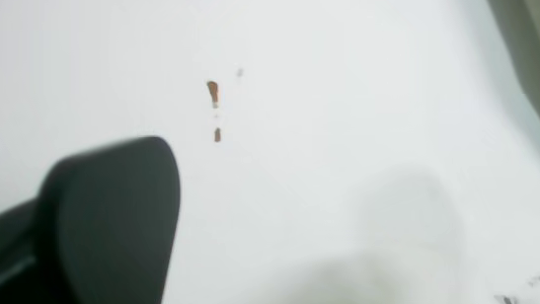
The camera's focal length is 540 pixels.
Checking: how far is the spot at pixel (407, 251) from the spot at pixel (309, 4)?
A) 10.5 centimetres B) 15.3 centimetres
A) 10.5 centimetres

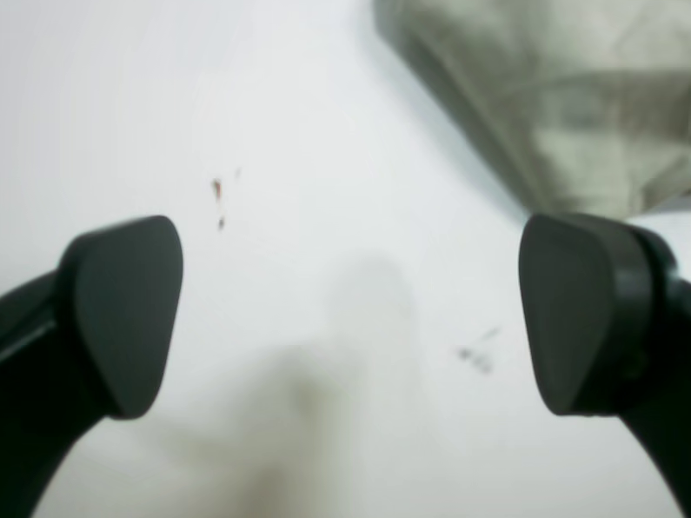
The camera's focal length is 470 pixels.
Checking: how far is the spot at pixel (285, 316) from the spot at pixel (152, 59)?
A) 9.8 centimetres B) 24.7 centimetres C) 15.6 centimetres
C) 15.6 centimetres

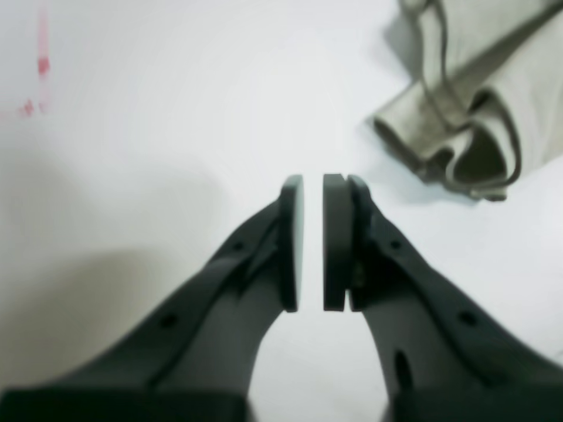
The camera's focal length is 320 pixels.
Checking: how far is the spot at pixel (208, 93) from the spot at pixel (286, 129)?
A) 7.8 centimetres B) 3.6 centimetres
A) 7.8 centimetres

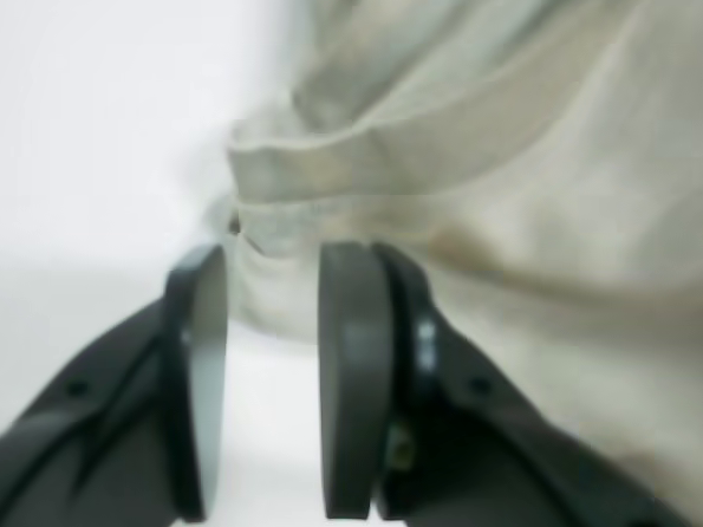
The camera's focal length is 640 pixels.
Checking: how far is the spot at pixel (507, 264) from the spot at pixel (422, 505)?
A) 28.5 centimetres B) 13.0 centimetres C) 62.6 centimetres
B) 13.0 centimetres

